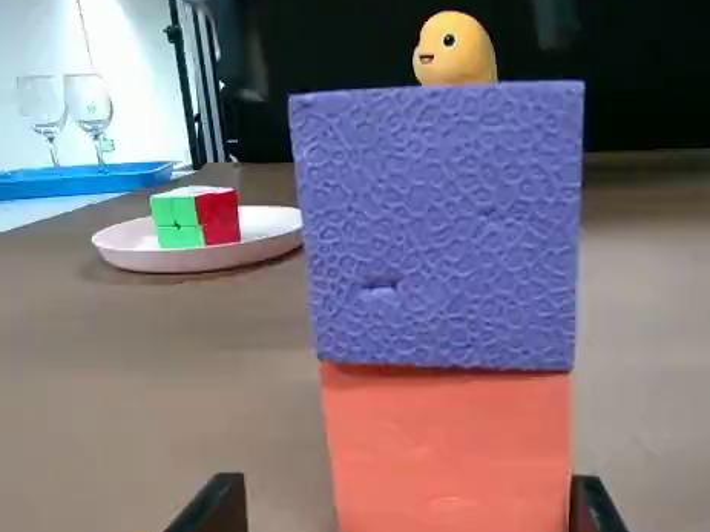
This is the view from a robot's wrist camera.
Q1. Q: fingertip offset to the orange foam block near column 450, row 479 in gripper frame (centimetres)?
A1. 1.0 cm right, 0.5 cm up, 0.6 cm back

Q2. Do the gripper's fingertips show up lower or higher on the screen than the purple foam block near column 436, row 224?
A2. lower

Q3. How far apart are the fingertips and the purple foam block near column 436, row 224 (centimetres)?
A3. 7.2 cm

